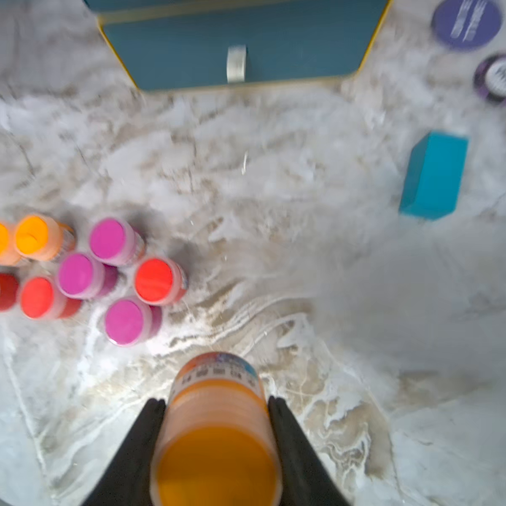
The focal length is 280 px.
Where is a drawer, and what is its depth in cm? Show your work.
Pixel: (308, 39)
Opposite edges: (116, 53), (374, 33)
Size in pixels = √((374 - 116)² + (53 - 33)²) = 259 px
Actual size ≈ 18.9 cm
Distance from the camera = focal length · actual size / size in pixels = 280 · 18.9 / 259 = 20.4 cm
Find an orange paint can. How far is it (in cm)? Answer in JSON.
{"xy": [43, 238], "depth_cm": 22.4}
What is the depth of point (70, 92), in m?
0.282
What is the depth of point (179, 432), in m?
0.072
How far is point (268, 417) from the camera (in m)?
0.082
